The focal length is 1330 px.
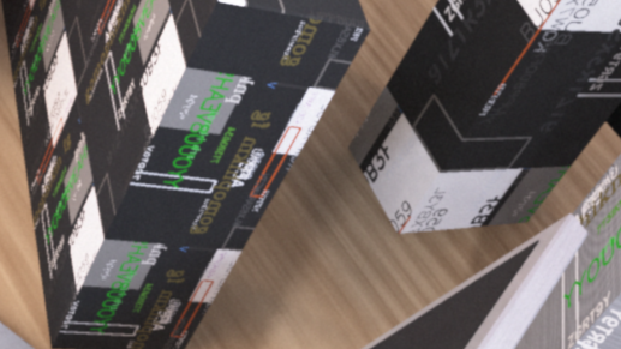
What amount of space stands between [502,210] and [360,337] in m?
0.130

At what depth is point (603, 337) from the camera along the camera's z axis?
1.539ft

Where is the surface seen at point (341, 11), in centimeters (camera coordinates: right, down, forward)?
(1.0, -5.4, 43.7)

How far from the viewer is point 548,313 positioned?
1.674ft

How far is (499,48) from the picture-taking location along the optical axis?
1.959ft

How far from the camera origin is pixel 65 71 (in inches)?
21.68

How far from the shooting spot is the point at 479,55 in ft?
1.995

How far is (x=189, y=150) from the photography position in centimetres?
46.1

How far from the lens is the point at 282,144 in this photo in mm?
470

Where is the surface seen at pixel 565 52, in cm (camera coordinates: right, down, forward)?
(11.6, -5.6, 59.9)

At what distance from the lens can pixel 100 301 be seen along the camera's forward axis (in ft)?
1.680

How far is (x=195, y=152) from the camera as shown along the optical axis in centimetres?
46.2

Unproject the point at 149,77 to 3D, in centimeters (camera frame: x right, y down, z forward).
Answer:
(-5.5, -3.3, 46.0)
